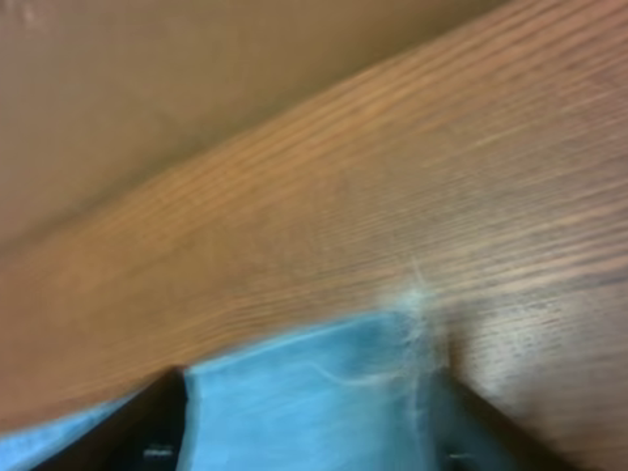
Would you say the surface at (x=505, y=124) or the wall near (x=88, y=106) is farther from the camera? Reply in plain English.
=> That would be the wall near (x=88, y=106).
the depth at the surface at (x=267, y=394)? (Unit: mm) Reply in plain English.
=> The depth is 241 millimeters.
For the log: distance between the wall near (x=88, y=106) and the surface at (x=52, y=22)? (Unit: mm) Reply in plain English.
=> Roughly 65 millimeters.
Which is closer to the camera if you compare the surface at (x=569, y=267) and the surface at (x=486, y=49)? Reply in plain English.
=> The surface at (x=569, y=267) is in front.
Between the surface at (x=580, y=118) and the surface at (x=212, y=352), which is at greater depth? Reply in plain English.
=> It would be the surface at (x=212, y=352).
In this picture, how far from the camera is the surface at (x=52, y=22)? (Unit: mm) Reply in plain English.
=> Roughly 225 millimeters from the viewpoint.
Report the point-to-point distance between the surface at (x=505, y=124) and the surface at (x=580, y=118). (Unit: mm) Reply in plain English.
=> It's about 34 millimeters.
